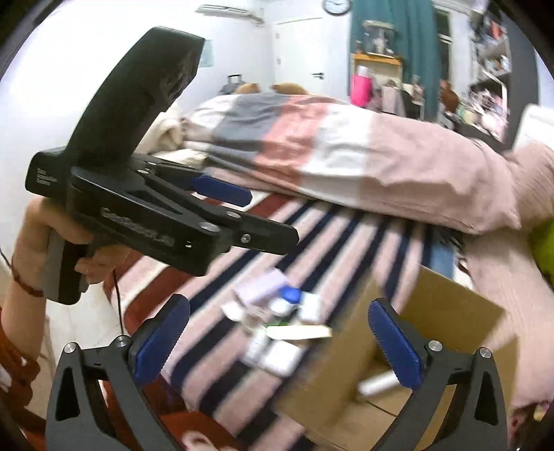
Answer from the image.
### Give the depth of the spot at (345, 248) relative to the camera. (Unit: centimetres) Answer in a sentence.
Its depth is about 44.8cm.

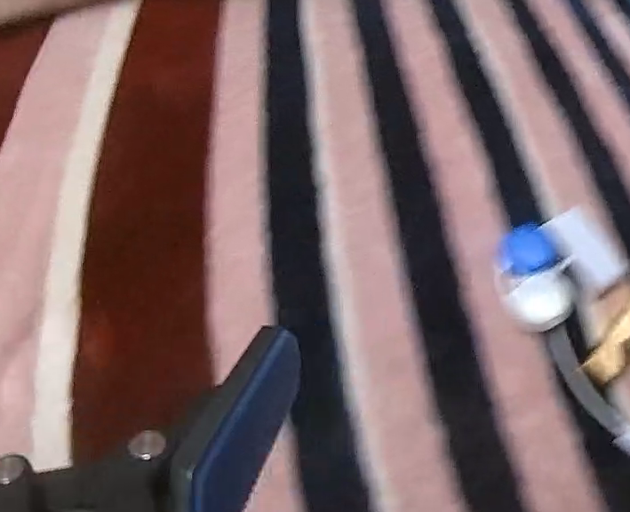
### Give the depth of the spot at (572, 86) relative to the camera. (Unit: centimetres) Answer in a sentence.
Its depth is about 37.3cm.

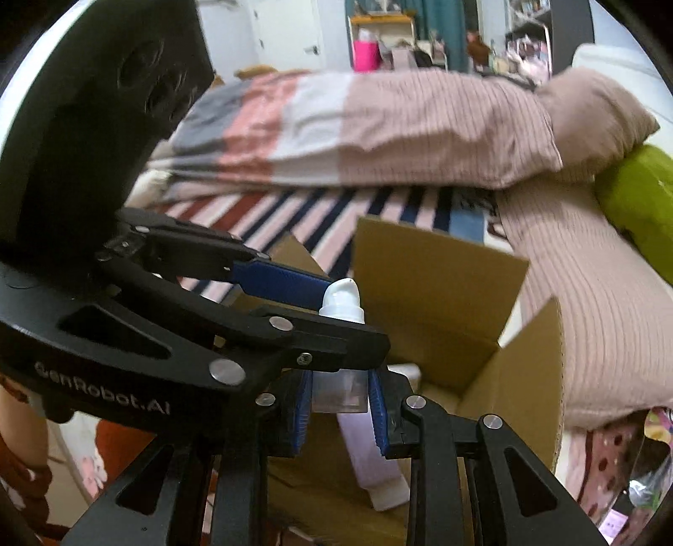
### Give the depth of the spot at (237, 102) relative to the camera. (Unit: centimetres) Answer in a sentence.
Its depth is about 55.3cm.

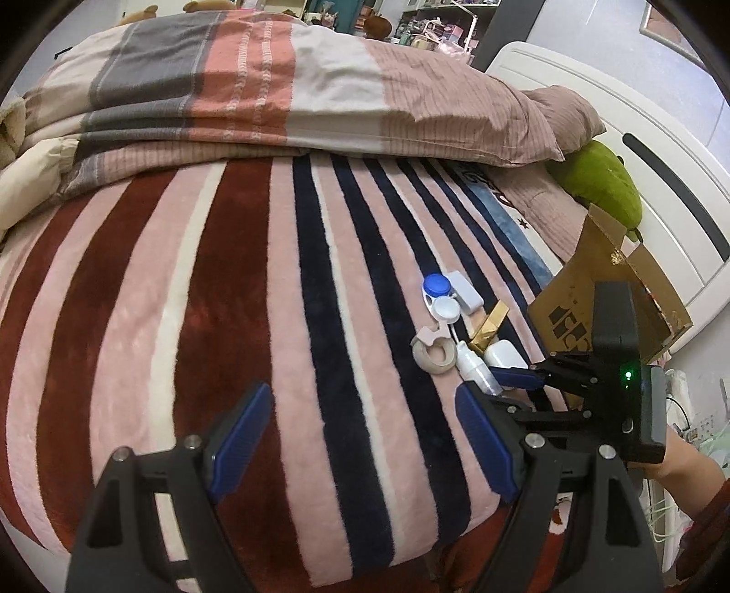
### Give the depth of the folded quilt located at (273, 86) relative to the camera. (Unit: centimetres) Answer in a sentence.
Its depth is about 32.3cm.

